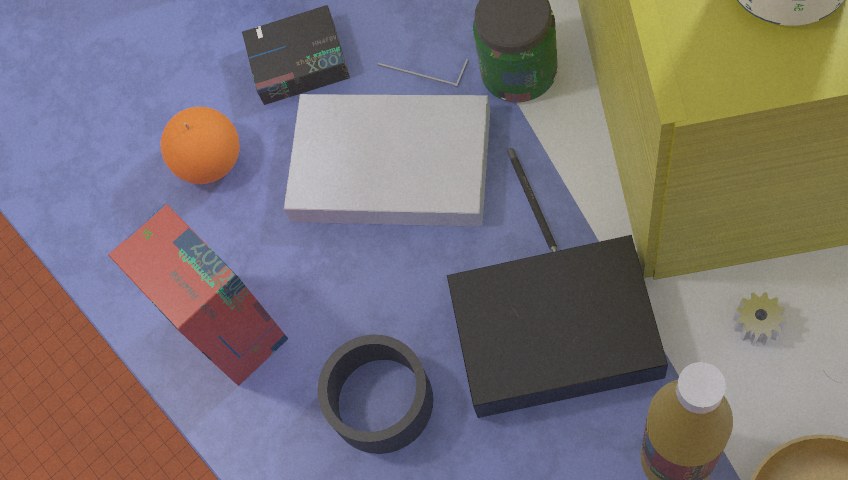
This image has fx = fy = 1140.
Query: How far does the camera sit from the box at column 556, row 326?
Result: about 956mm
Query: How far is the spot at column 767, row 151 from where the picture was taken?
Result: about 795mm
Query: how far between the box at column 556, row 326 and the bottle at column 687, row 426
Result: about 201mm
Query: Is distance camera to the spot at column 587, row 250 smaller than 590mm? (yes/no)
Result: no
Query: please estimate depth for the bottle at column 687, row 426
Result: about 776mm
